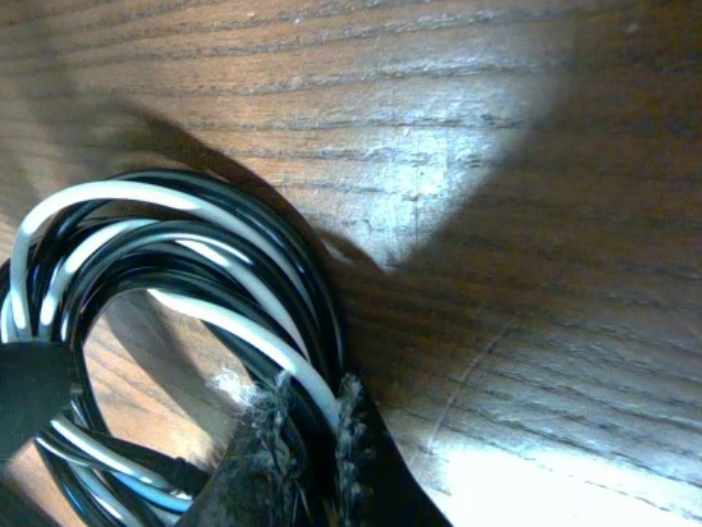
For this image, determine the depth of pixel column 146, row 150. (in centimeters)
That's 9.3 centimeters.
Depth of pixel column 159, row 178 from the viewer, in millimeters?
90 millimeters.
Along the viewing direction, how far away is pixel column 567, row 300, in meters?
0.067 meters, roughly.
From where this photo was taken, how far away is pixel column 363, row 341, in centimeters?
About 8.9 centimeters.
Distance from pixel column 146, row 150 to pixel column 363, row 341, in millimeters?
Estimated: 56 millimeters.
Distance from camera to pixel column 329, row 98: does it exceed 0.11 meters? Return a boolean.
false
